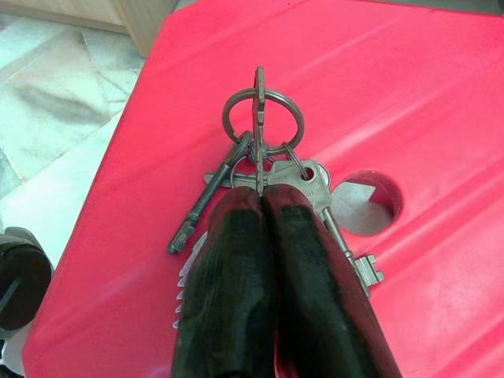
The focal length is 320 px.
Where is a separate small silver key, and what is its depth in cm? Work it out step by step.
Location: (239, 150)
Edges: (171, 253), (250, 132)
Size in pixels = sqrt((250 - 171)^2 + (253 - 132)^2) = 145 px
Physical size: about 6.2 cm
Distance from the camera = focal length * physical size / size in pixels = 320 * 6.2 / 145 = 13.7 cm
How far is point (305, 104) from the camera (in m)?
0.156
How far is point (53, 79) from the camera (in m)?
0.753
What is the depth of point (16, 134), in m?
0.707
